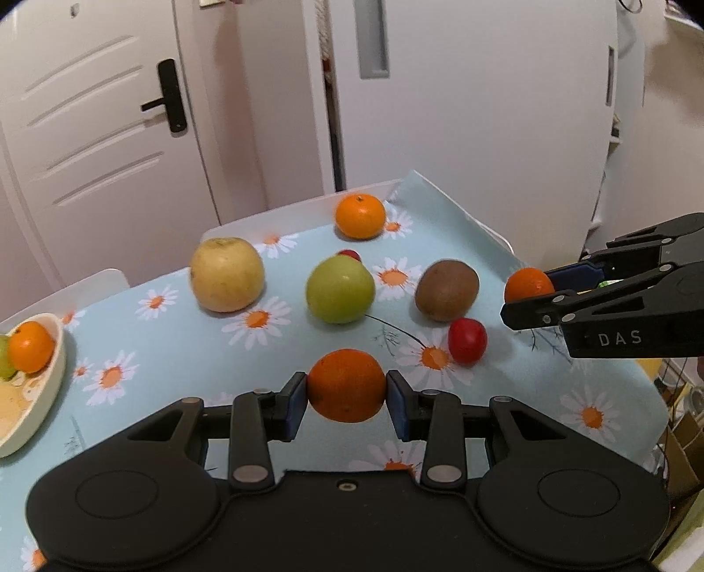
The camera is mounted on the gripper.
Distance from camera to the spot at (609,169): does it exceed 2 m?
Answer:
Nope.
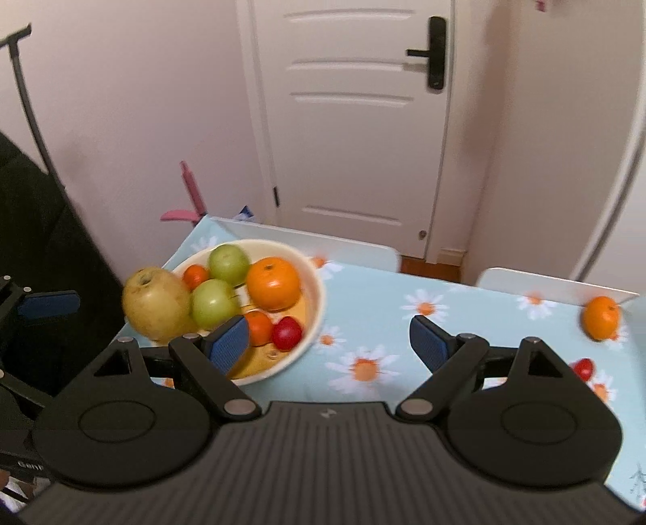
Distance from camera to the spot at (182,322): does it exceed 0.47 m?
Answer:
Nope.
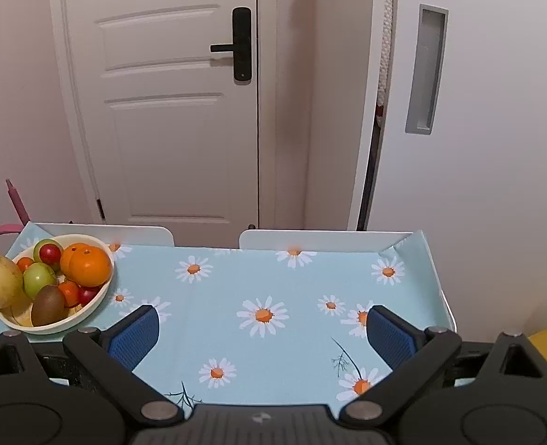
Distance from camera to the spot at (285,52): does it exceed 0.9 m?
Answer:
Yep.
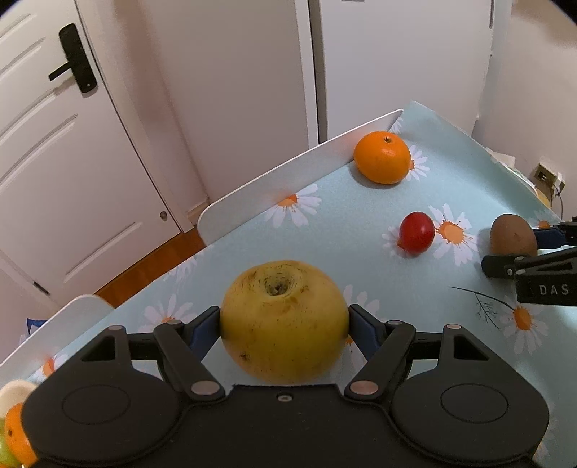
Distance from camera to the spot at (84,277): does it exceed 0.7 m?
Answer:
Yep.
